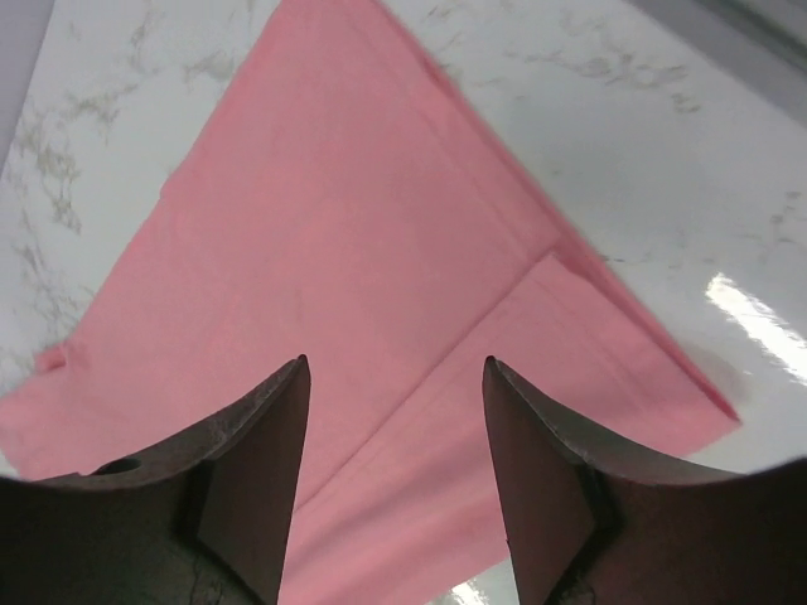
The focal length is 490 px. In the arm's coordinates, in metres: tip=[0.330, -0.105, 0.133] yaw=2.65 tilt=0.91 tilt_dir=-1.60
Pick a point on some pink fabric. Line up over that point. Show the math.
Pink fabric: at (343, 221)
Where the gripper would land: (512, 327)
Gap right in the image ≈ -0.103 m
Gap up in the image ≈ 0.058 m
Image right, in the arm's axes = (cos(yaw), sin(yaw)) = (cos(2.65), sin(2.65)) = (-0.882, 0.472)
Image up, in the arm's axes = (-sin(yaw), cos(yaw)) = (-0.472, -0.882)
Move = gap right × image right + gap up × image up = -0.103 × (-0.882, 0.472) + 0.058 × (-0.472, -0.882) = (0.063, -0.100) m
New position = tip + move = (0.330, -0.105) + (0.063, -0.100) = (0.393, -0.205) m
Length of the move = √(0.063² + (-0.100)²) = 0.118 m
Lined up before the move (within 0.02 m)? 0.118 ≥ 0.02, so no
